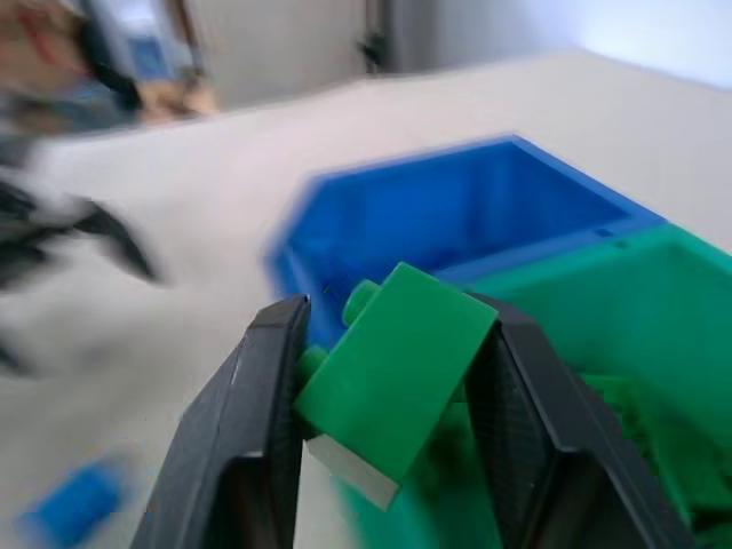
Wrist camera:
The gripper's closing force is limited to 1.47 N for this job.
Which sits further from the lens, the spot at (665, 406) or the small green studded plastic brick @ (394, 368)? Answer: spot at (665, 406)
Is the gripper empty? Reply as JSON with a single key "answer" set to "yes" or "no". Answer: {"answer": "no"}
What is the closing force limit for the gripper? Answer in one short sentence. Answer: The closing force limit is 1.47 N.
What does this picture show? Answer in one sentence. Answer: A black robotic gripper holds a green studded brick near a blue bin and a green bin on a pale tabletop.
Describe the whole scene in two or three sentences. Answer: A dark two-fingered gripper is pinching a green toy brick with a pale piece attached at its lower edge. Behind it, a blue bin and a green bin with green pieces inside sit side by side on a light surface. A blurry blue object lies at the lower left, a dark mechanical shape is at the left edge, and the background is out of focus.
Which has the larger depth value, the spot at (253, 368) or the spot at (100, 485)? Answer: spot at (100, 485)
